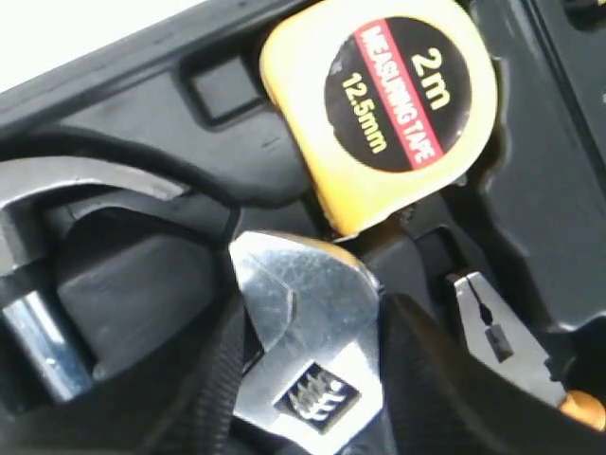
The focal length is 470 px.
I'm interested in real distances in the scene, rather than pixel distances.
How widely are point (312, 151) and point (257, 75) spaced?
1.11 inches

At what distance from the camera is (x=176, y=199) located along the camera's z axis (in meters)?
0.14

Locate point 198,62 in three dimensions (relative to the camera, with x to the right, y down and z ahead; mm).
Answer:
(-27, -38, 123)

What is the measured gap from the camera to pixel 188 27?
0.391ft

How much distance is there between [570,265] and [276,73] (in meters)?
0.10

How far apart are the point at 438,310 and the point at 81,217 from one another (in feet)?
0.36

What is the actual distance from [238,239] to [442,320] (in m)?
0.07

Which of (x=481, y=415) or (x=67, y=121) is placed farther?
(x=67, y=121)

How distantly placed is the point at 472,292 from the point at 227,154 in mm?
87

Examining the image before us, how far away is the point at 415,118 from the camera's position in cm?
12.7

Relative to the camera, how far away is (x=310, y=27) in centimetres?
12.2

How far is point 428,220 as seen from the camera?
151mm

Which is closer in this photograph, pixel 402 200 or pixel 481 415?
pixel 481 415

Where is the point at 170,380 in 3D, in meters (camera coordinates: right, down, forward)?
(-0.020, 0.027, 0.073)

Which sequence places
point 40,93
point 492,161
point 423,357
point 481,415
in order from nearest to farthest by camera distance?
point 481,415 → point 423,357 → point 40,93 → point 492,161

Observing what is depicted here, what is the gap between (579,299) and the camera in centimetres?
14.1

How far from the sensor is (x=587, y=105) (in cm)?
14.0

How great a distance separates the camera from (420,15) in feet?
0.41

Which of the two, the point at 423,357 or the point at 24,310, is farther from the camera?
the point at 24,310

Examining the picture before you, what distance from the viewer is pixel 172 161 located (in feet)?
0.40

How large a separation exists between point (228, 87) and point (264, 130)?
0.02 metres

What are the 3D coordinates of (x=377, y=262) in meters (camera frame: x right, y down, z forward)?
(0.021, 0.015, 0.132)

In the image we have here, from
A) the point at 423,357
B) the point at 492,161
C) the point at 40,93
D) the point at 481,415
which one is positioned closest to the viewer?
the point at 481,415
